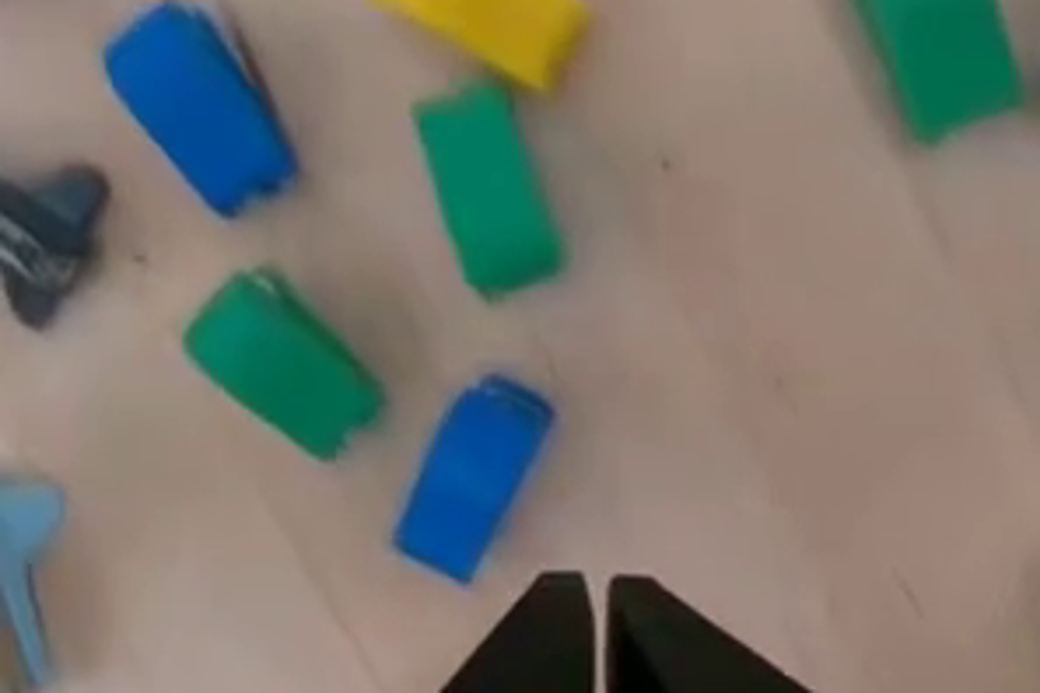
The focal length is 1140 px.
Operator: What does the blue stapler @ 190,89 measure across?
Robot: 2.3 centimetres
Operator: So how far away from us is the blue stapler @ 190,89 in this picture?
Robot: 20.6 centimetres
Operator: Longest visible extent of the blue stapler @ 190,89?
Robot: 3.8 centimetres
